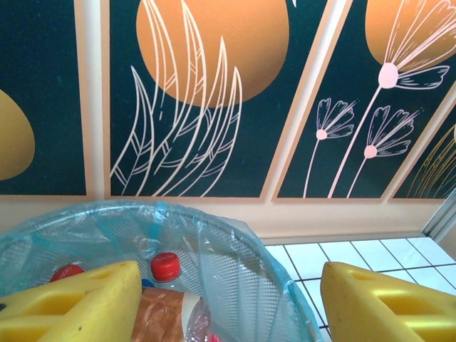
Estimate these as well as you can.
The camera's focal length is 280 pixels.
How much left-right adjustment before the fingers are lined up with the red cap located at 165,265 (centimetres)? Positive means right. -6.5
The red cap located at 165,265: how far in front of the fingers, along the direction the hand points (centimetres)? 14.8
